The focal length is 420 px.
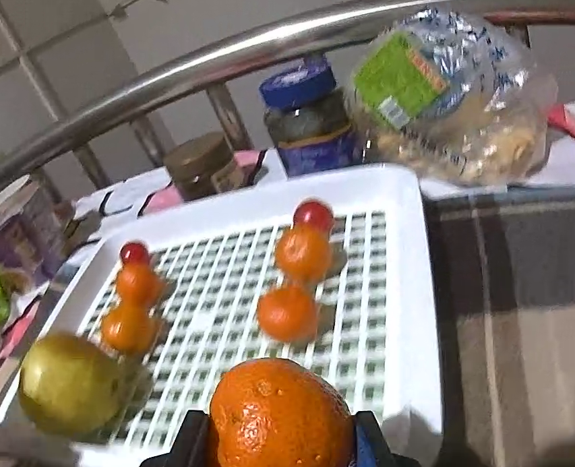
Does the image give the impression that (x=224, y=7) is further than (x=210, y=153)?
Yes

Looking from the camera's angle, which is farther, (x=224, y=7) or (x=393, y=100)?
(x=224, y=7)

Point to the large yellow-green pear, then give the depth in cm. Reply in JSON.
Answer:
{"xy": [70, 385], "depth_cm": 20.8}

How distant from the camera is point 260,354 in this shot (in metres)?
0.25

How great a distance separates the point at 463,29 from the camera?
0.29 meters

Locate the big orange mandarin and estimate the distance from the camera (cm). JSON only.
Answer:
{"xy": [279, 432], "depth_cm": 9.8}

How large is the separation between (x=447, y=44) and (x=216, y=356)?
0.971ft

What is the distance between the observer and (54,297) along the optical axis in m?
0.42

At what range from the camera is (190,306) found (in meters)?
0.31

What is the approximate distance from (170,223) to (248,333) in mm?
171

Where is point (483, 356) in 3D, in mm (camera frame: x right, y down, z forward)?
(110, 64, 204)

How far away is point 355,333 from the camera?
23.5 centimetres

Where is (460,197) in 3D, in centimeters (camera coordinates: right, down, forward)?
(14.2, -3.4, 32.3)

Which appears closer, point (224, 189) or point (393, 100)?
point (393, 100)

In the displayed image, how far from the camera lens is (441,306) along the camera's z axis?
0.796 ft

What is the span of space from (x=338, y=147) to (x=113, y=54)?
1.58 metres

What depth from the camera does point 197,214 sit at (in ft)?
1.25

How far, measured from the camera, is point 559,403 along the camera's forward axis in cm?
16.5

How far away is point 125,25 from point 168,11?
21.5cm
